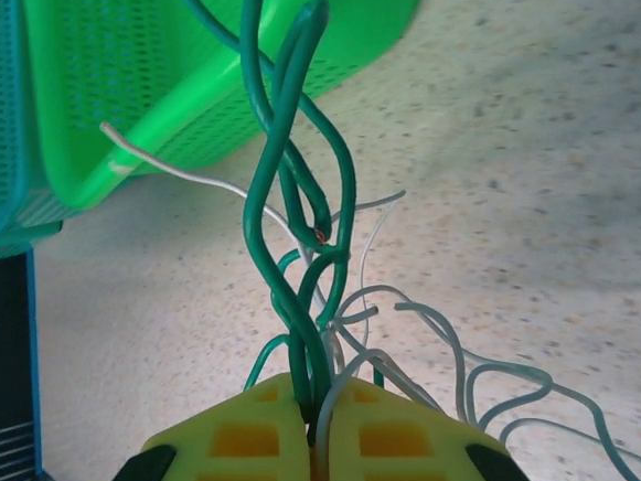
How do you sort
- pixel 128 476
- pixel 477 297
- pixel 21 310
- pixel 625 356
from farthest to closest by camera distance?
pixel 21 310
pixel 477 297
pixel 625 356
pixel 128 476

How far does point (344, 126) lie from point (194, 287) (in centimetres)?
18.0

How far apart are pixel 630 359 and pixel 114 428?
465 millimetres

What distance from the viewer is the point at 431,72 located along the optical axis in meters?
0.192

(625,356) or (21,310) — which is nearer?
(625,356)

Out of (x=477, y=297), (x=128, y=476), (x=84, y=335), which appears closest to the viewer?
(x=128, y=476)

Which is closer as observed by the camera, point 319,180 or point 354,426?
point 354,426

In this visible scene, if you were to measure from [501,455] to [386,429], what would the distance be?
18 mm

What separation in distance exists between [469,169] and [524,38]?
0.174ft

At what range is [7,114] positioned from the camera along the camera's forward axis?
479 millimetres

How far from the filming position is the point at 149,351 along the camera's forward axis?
38.7cm

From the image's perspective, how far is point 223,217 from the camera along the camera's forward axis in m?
0.304

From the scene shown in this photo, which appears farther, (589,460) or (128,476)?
(589,460)

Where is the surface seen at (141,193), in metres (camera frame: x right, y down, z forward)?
(-0.165, -0.043, 0.395)

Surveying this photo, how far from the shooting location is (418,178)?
198mm

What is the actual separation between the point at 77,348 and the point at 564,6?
1.891ft

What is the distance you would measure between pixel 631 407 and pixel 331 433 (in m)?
0.130

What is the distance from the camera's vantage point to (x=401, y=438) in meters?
0.072

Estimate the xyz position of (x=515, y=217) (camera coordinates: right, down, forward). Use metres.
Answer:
(0.076, -0.009, 0.169)

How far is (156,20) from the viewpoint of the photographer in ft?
1.074

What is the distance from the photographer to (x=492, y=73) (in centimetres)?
17.4

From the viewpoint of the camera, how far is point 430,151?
7.61 inches

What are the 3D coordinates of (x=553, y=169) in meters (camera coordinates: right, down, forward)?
(0.086, -0.026, 0.159)
